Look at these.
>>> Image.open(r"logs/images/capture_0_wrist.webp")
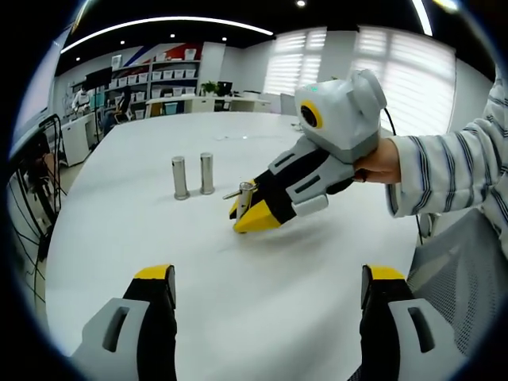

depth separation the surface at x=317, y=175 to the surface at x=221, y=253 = 25 mm
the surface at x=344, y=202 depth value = 315 mm
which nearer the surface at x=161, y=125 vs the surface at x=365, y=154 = the surface at x=365, y=154
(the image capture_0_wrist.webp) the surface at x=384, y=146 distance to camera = 136 mm
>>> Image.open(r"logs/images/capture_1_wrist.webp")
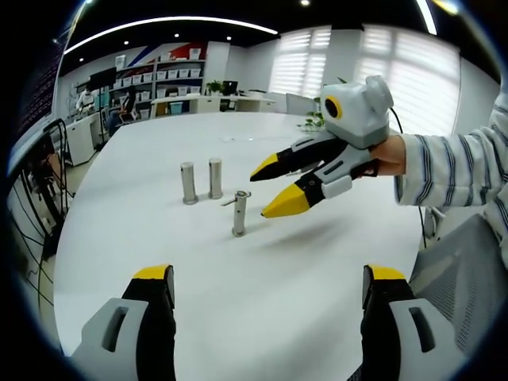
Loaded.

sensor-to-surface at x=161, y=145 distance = 430 mm
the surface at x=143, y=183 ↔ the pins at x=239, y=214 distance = 230 mm
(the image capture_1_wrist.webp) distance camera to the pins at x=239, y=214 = 193 mm
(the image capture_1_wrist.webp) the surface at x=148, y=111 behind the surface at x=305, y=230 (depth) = 3202 mm
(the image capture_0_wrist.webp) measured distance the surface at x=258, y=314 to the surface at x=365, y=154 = 179 mm
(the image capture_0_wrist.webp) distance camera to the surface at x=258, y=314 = 127 mm
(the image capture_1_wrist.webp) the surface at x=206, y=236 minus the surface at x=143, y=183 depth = -64 mm
